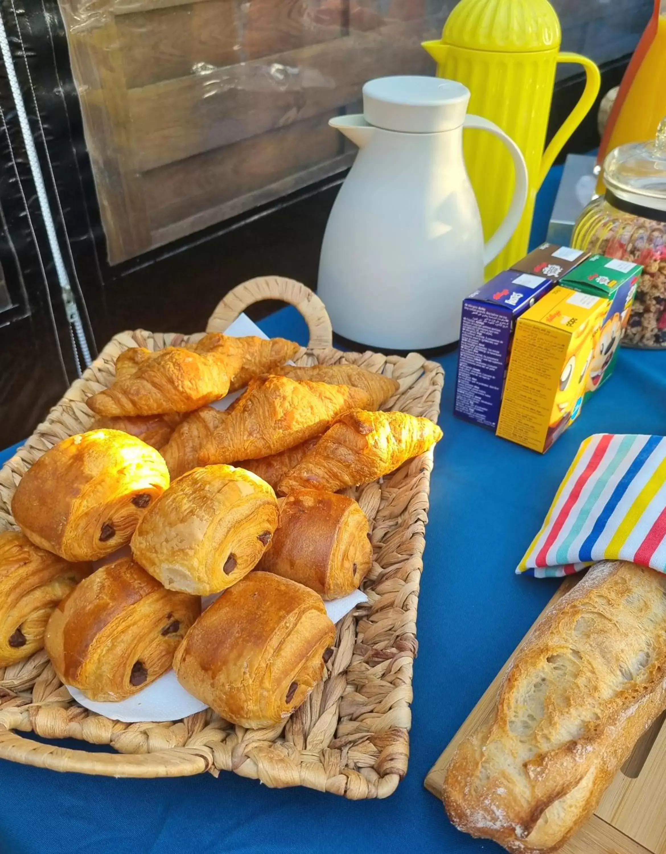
### Quick one: depth of the green cereal box at (617, 312) in cm? Round it.
67

### Quick one: depth of the blue cereal box at (491, 342) in cm? Round it.
63

### Quick one: depth of the yellow cereal box at (549, 367) in cm? Round it.
61

### Quick one: depth of the white jug lid at (415, 103) in cm? Round it.
64

### Quick one: depth of pixel (407, 607) in cm? Round it.
51

### Quick one: depth of the croissant at (277, 417) in cm? Round it.
59

### depth from camera for pixel (446, 158)
Use cm. Round it.
67

### distance from camera to pixel (638, 608) in cm? Round it.
50

